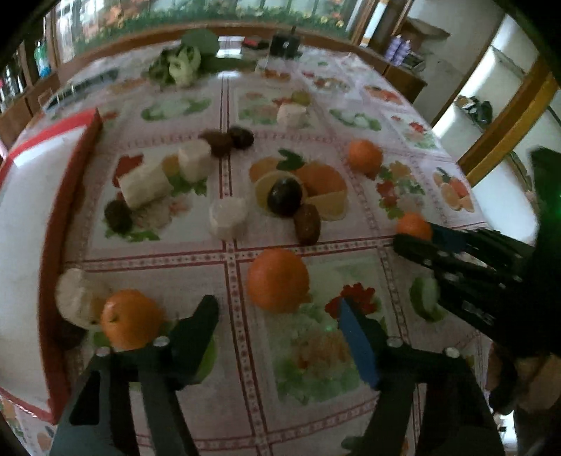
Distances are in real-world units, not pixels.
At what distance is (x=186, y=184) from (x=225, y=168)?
1.40 inches

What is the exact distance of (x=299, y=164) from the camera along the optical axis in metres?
0.186

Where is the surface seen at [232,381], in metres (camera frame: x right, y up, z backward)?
(-0.026, -0.081, -0.104)

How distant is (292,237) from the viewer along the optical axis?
0.152m

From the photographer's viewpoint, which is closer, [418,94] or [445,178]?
[445,178]

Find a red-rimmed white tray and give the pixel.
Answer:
[46, 246]

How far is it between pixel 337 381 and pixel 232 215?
12.5 cm

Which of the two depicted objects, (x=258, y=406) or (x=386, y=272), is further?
(x=386, y=272)

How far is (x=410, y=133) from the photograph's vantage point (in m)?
0.268

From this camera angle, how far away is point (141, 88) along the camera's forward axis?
0.208 m

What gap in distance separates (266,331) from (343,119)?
0.870ft

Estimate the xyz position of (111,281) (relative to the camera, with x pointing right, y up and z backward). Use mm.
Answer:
(-111, -26, -111)

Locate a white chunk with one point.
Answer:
(75, 295)

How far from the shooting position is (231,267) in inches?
5.27

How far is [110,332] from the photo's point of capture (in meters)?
0.078

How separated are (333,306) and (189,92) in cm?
28.9

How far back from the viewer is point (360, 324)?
85 mm

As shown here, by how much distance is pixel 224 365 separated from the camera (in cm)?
10.7

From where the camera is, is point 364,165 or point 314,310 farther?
point 364,165
